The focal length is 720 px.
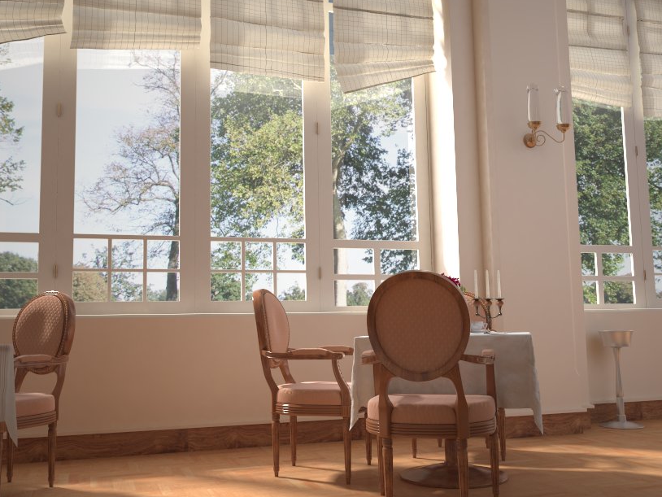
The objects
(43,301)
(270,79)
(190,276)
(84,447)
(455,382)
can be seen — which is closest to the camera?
(455,382)

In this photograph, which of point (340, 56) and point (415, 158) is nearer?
point (340, 56)

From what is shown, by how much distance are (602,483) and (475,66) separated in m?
2.89

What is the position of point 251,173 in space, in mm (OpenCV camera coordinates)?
(-526, -496, 4766)

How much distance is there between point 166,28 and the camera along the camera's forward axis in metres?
4.44

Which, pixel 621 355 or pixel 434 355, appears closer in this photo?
pixel 434 355

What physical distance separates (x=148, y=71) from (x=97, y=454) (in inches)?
93.7

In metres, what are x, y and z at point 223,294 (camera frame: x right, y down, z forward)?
(-0.69, 0.29, 4.62)

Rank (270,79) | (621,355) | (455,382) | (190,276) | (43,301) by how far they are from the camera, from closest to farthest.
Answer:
(455,382)
(43,301)
(190,276)
(270,79)
(621,355)

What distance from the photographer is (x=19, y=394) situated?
3.38 meters

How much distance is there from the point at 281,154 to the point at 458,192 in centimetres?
121

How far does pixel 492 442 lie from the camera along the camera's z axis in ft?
9.87

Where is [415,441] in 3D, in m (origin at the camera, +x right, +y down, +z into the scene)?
(0.46, 1.06, 3.98)

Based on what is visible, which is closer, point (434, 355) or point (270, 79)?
point (434, 355)

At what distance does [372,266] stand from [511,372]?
200 cm

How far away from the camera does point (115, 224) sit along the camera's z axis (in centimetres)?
445

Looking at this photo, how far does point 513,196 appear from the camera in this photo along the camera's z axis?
481cm

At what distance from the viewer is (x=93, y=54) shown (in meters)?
4.51

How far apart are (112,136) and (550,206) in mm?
2906

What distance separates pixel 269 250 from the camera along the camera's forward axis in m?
4.75

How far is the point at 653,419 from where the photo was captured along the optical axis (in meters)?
5.41

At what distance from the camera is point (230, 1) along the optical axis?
4629 millimetres

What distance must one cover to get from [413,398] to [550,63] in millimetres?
3077
